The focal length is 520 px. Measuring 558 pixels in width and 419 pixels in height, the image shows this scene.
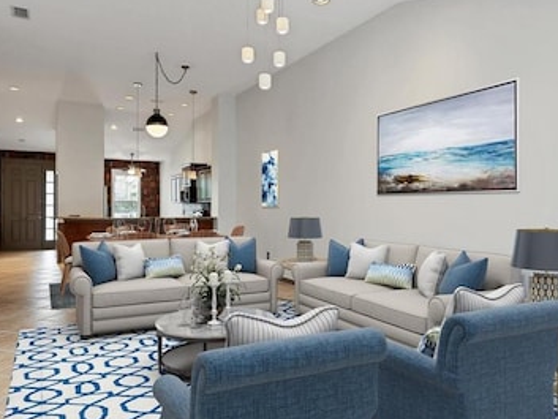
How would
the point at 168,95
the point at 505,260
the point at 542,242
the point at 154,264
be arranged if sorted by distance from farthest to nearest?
the point at 168,95 → the point at 154,264 → the point at 505,260 → the point at 542,242

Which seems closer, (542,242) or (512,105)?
(542,242)

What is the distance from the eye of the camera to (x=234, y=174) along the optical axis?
31.8 feet

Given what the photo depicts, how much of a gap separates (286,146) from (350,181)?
1733 millimetres

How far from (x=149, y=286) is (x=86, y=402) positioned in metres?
1.83

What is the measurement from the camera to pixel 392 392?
2585mm

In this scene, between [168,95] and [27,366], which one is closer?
[27,366]

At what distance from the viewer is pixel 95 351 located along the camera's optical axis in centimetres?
454

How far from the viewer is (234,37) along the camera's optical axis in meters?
6.41

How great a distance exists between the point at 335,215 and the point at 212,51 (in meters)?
2.73

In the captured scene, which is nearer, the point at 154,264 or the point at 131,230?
the point at 154,264

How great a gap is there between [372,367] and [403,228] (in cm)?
378

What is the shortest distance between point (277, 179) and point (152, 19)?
3.14 meters

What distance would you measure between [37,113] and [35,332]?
7031 mm

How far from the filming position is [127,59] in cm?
728

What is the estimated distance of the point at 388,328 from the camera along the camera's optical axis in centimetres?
423

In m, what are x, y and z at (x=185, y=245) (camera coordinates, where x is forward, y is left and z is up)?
(6.09, 1.08, -0.42)

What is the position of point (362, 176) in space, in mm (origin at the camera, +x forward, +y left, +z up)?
(6164, -998, 392)

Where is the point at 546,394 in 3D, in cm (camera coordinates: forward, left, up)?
(244, -127, -88)

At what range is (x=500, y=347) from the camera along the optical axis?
7.36 ft

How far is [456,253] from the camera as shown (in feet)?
14.9

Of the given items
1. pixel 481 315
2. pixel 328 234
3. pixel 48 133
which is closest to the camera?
pixel 481 315

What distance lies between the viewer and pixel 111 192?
17.6 metres
